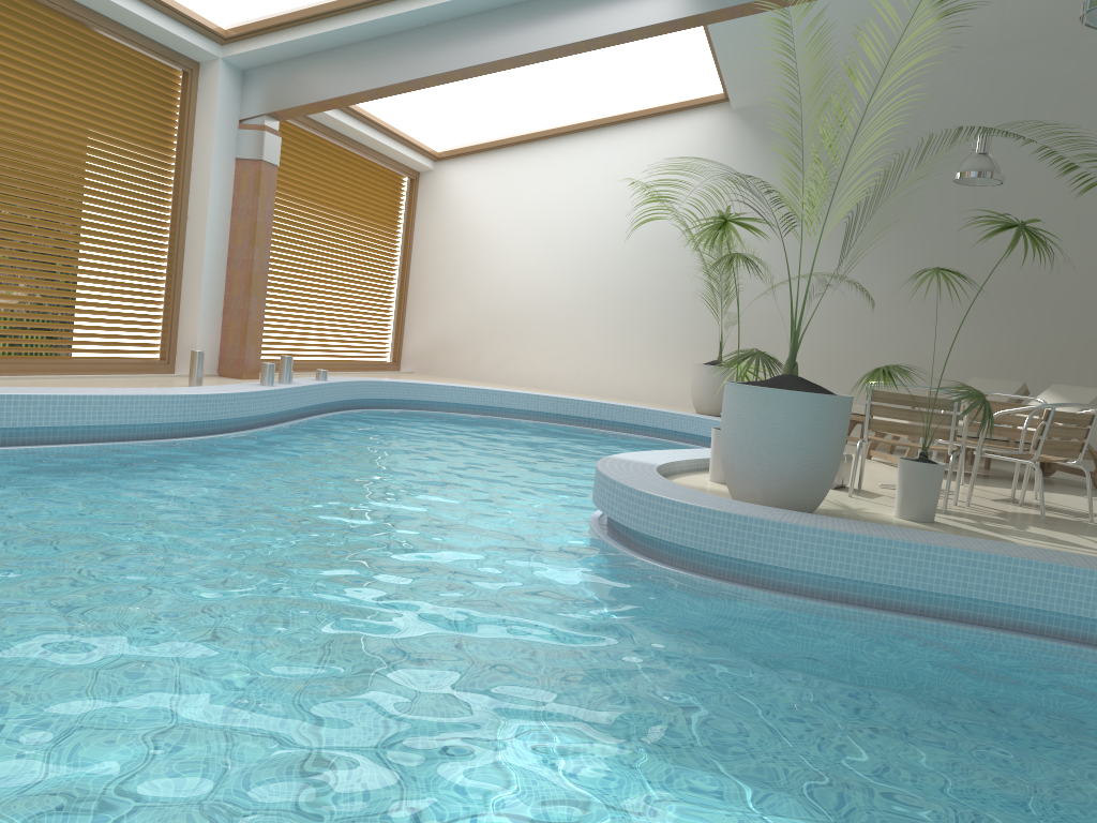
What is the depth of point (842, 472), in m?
6.239
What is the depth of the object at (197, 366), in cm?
814.3
